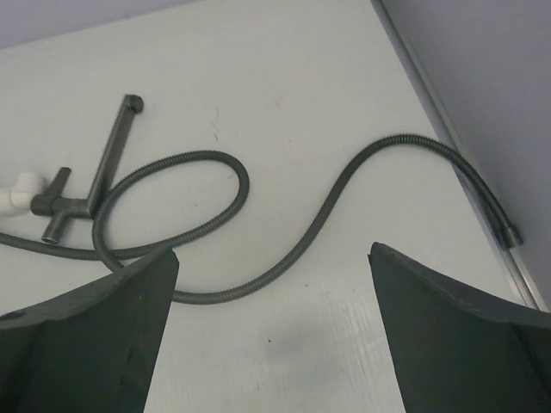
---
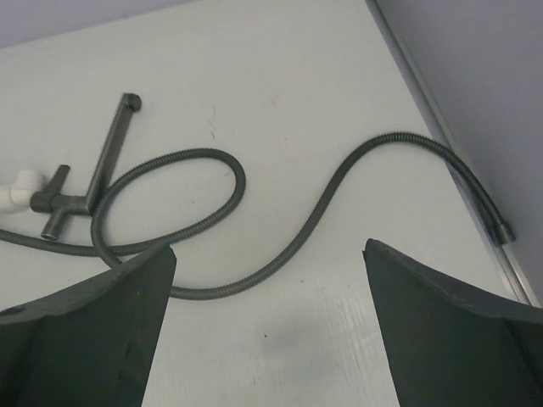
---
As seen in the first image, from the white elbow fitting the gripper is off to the right.
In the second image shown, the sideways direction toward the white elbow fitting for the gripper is left.
